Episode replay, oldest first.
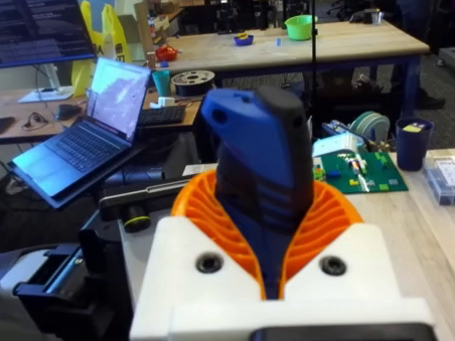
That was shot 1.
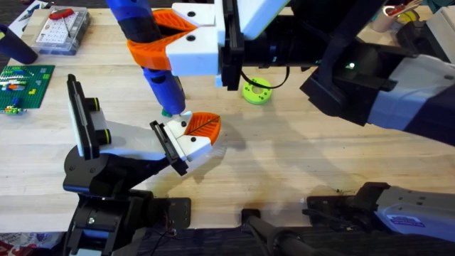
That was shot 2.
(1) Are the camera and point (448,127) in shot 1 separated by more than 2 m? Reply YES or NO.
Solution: YES
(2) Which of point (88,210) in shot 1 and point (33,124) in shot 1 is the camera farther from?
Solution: point (88,210) in shot 1
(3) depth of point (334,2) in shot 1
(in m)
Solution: 6.35
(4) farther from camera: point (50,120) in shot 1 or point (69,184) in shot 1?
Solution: point (50,120) in shot 1
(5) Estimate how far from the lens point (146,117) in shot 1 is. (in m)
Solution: 1.50
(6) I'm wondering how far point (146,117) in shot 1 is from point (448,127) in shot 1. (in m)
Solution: 2.30
